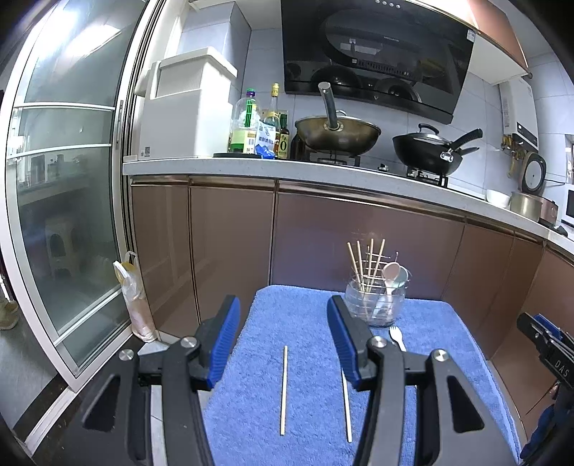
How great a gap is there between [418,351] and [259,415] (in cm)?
35.1

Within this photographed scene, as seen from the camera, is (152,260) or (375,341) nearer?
(375,341)

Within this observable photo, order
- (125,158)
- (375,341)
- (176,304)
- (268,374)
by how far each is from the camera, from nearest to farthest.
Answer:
(375,341)
(268,374)
(125,158)
(176,304)

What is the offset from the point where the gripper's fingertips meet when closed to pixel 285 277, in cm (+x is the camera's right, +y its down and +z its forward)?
(0.4, 6.7, 48.9)

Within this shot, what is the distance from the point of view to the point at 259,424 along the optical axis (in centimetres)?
23.3

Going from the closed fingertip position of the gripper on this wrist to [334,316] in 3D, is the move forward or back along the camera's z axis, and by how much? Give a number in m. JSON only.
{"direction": "back", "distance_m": 0.026}

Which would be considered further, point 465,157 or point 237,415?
point 465,157

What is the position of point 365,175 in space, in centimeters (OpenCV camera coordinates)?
(19.5, -15.8, 48.7)

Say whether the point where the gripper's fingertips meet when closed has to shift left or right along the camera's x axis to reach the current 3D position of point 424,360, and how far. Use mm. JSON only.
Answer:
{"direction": "right", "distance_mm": 58}

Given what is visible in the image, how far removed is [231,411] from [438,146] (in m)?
0.908

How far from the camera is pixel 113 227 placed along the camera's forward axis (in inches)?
28.85

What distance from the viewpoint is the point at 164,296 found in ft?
2.387

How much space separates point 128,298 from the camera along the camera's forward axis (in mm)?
737

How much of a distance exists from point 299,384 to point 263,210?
1.361 ft

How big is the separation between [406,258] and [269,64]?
1120 mm

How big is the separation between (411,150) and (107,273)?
1.345m

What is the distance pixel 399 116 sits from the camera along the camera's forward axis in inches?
34.37

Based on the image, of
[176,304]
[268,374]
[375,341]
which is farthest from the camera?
[176,304]

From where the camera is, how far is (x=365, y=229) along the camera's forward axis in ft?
1.771

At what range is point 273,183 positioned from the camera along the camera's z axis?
0.540 m

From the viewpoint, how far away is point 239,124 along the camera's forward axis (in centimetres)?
68.4

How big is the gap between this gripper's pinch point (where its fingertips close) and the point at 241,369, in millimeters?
288

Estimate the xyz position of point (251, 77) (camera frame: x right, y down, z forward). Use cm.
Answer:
(-17.5, -86.6, 92.5)

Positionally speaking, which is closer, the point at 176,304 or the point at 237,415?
the point at 237,415

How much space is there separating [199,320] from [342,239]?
57.9 centimetres

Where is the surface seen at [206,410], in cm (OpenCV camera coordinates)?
(-11.7, 25.4, 24.3)

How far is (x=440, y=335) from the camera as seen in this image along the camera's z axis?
40.6 centimetres
